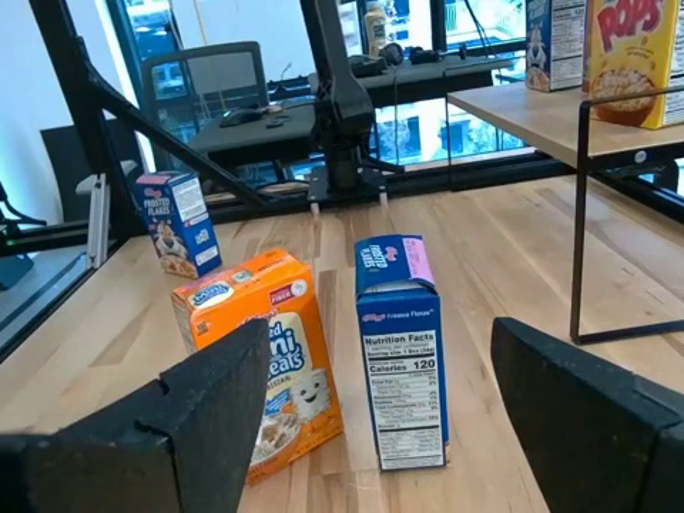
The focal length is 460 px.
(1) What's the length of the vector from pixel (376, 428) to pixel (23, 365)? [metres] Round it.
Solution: 0.38 metres
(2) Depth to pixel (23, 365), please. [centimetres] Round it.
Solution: 45 centimetres
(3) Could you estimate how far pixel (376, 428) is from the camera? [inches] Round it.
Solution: 10 inches
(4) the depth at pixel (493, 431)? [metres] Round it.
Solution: 0.29 metres
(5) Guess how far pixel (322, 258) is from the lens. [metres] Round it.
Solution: 0.57 metres
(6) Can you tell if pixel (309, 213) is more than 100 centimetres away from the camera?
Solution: nope
